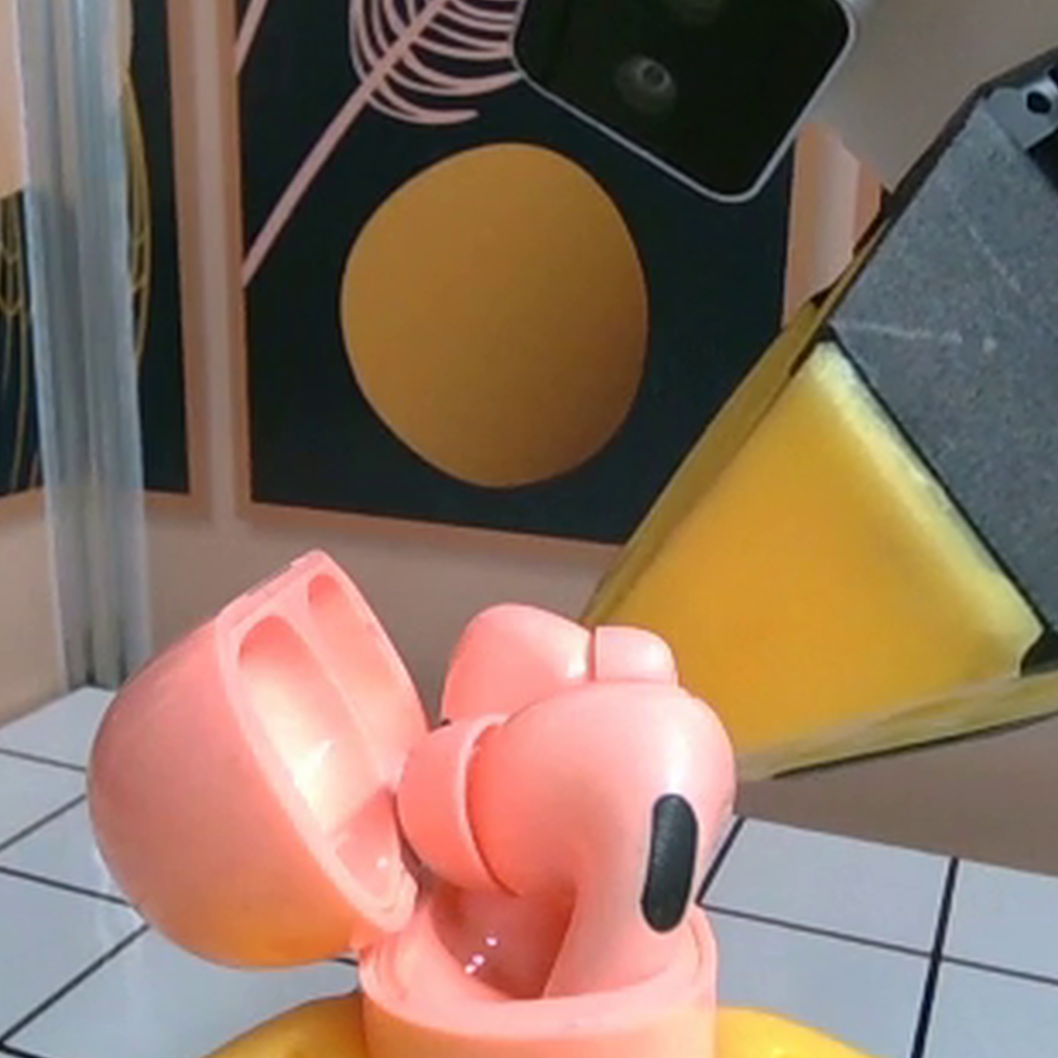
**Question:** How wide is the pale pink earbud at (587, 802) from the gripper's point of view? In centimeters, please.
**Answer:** A gripper closing on the pale pink earbud at (587, 802) needs an opening of about 1.9 cm.

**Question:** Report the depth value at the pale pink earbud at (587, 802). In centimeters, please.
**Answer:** The depth at the pale pink earbud at (587, 802) is 8.1 cm.

